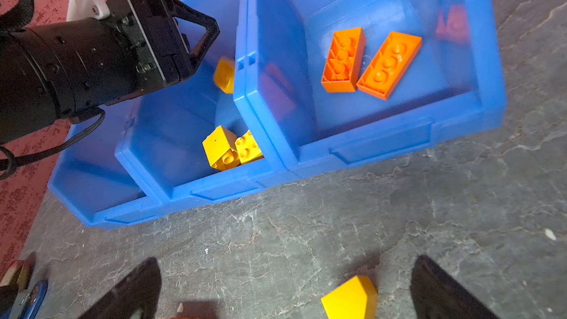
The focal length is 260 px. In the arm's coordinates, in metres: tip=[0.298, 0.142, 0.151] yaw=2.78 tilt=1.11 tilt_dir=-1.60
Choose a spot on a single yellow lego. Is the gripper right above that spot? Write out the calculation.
Single yellow lego: pixel (351, 311)
Spot straight below the gripper: (380, 283)
Offset right in the image ≈ -0.016 m
Offset up in the image ≈ -0.015 m
Image right, in the arm's axes = (cos(yaw), sin(yaw)) = (cos(2.78), sin(2.78)) = (-0.935, 0.354)
Image up, in the arm's axes = (-sin(yaw), cos(yaw)) = (-0.354, -0.935)
Move = offset right * image right + offset up * image up = -0.016 * (-0.935, 0.354) + (-0.015) * (-0.354, -0.935) = (0.020, 0.008) m
Goal = tip + move = (0.298, 0.142) + (0.020, 0.008) = (0.318, 0.150) m
Length of the move = sqrt(0.020^2 + 0.008^2) = 0.022 m
Lined up (within 0.02 m)? 0.022 >= 0.02, so no
